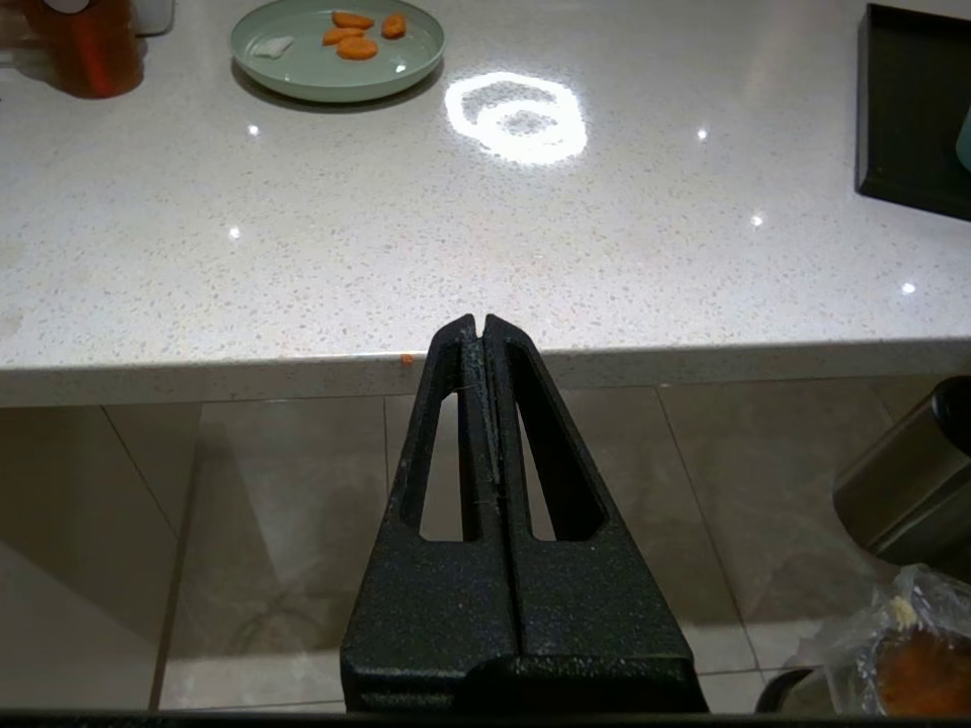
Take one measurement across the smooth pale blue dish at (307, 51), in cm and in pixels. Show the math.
True size ≈ 18.9 cm
Edge pixels: (232, 51), (442, 51)
Size in pixels = 442 − 232 = 210 px
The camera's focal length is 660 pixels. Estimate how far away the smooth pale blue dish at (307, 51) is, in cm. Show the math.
Distance = focal length × true size ÷ size in pixels = 660 × 18.9 ÷ 210 = 59.4 cm
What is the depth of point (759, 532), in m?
1.258
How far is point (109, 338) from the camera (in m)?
0.386
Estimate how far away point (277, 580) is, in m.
1.166
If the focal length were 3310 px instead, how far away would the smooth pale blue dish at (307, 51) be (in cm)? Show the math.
Distance = focal length × true size ÷ size in pixels = 3310 × 18.9 ÷ 210 = 297.9 cm
